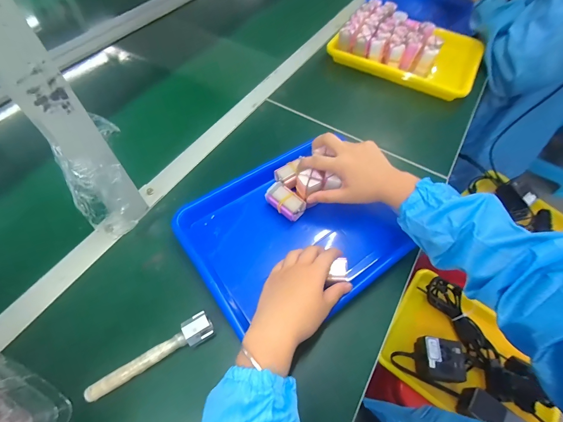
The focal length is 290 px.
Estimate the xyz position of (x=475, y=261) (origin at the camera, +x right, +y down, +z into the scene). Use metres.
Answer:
(0.225, 0.059, 0.330)

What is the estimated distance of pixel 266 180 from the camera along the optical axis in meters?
0.485

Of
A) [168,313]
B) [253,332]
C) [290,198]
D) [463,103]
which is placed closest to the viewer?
[253,332]

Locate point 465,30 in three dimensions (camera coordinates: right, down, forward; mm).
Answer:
(470, -462, 732)

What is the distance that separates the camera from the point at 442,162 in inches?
27.27

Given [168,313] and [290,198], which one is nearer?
[168,313]

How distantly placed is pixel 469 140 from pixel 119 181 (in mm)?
913

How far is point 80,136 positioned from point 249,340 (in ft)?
0.922

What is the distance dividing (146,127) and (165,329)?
0.402 meters

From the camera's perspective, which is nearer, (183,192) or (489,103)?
(183,192)

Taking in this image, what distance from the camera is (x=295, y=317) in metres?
0.298

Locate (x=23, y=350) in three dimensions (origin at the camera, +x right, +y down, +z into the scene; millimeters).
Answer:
(-296, 160, 331)

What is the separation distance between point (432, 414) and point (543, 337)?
23.4 cm

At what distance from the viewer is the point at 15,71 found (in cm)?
24.5

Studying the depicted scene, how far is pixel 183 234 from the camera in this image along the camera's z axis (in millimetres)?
412

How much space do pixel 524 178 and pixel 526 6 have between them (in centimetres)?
126.7

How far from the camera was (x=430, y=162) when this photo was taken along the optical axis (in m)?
0.710

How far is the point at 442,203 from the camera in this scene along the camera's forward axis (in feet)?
1.156

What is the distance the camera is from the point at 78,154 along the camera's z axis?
1.054ft

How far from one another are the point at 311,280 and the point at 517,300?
8.50 inches

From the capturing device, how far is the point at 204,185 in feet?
1.678

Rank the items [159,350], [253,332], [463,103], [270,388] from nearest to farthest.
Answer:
[270,388] < [253,332] < [159,350] < [463,103]

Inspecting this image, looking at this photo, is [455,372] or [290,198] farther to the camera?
[455,372]
